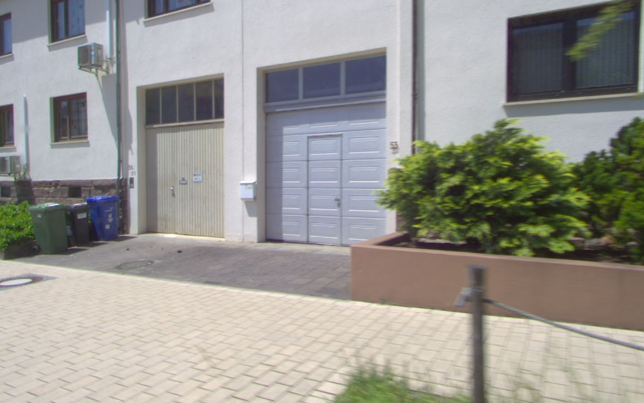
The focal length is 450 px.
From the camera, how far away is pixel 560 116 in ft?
23.2

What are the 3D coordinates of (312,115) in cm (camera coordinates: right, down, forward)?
(-21, -174, 949)

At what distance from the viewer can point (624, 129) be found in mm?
5444

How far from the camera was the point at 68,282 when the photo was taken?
698 centimetres

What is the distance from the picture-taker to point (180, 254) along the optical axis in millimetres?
9036

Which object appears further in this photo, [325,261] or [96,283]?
[325,261]

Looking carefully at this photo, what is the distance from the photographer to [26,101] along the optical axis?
45.6ft

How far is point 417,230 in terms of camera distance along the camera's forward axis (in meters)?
6.50

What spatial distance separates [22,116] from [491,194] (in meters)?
14.7

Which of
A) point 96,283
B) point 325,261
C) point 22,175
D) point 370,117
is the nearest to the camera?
point 96,283

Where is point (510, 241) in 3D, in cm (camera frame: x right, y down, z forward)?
(212, 43, 521)

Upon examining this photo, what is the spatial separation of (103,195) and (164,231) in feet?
5.78

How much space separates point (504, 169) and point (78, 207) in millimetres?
9339

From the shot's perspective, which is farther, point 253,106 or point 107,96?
point 107,96

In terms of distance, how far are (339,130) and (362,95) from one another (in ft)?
2.66

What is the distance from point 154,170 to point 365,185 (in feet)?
19.7

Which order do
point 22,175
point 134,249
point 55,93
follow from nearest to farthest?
point 134,249, point 55,93, point 22,175

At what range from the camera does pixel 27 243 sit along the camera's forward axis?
32.7 ft

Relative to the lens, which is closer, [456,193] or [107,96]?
[456,193]

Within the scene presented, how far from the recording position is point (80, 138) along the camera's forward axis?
42.6 ft

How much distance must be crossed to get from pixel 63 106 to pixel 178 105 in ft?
16.7

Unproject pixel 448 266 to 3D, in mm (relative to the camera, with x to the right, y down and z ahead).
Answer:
(1386, 677, 5044)

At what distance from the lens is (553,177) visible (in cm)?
542
